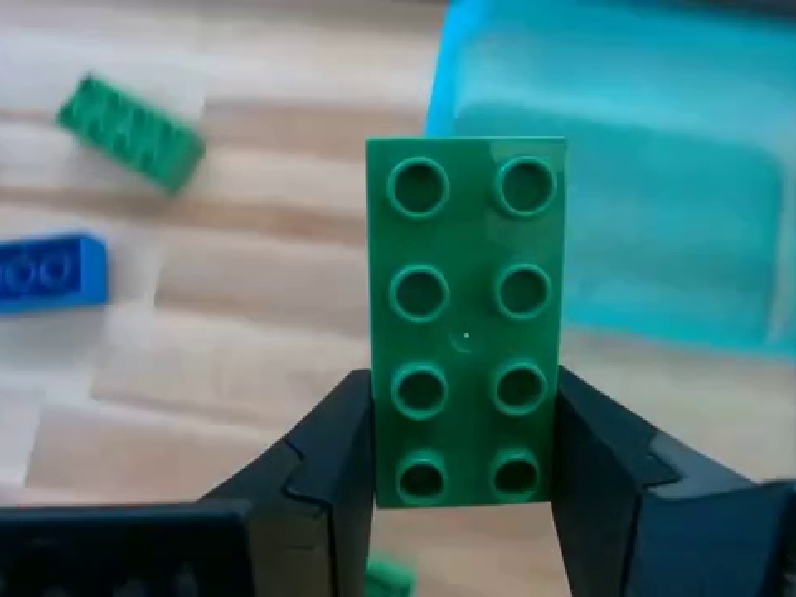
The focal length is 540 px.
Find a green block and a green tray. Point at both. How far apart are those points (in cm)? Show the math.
Green block: at (466, 315), depth: about 8.7 cm
Green tray: at (674, 218), depth: about 26.7 cm
Gap in the image plane: about 13.3 cm
Depth gap = 26.7 - 8.7 = 18.0 cm
Distance = sqrt(gap in the image plane^2 + depth gap^2) = sqrt(13.3^2 + 18.0^2) = 22.4 cm
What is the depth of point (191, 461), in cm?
25.3
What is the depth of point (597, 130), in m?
0.28
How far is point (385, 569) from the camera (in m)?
0.24
